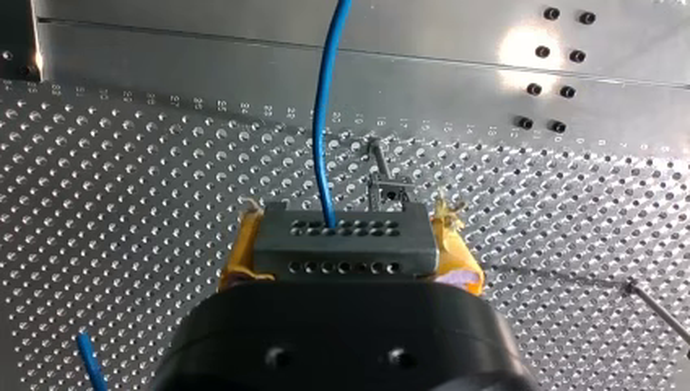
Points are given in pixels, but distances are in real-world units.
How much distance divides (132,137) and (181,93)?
0.201 feet

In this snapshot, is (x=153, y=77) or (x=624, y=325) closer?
(x=153, y=77)

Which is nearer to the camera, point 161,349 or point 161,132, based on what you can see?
point 161,132

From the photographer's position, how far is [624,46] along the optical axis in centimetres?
41.1

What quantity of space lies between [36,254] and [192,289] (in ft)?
0.498

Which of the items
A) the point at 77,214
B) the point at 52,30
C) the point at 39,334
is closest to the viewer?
the point at 52,30

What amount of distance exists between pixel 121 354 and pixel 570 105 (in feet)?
1.666

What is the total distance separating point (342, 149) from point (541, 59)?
0.185 metres

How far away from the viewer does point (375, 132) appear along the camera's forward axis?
435 millimetres

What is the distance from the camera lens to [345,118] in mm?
430

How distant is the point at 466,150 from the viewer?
44.2cm

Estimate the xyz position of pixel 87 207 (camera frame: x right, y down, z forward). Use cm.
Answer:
(-24.0, 0.6, 45.8)

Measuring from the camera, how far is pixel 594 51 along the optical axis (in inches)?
16.22

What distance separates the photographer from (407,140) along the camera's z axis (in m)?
0.438

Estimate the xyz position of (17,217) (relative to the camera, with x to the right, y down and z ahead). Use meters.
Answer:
(-0.307, 0.015, 0.459)

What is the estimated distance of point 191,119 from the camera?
0.428 meters

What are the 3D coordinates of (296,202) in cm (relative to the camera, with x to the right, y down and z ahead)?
(-4.4, 0.1, 45.9)

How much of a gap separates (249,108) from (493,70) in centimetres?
21.2

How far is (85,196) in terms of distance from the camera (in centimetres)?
45.3

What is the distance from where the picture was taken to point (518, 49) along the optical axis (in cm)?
41.0

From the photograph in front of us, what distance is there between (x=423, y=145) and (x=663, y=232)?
25.4 cm

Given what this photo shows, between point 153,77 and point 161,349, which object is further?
point 161,349

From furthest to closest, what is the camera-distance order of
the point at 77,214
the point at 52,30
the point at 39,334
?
1. the point at 39,334
2. the point at 77,214
3. the point at 52,30
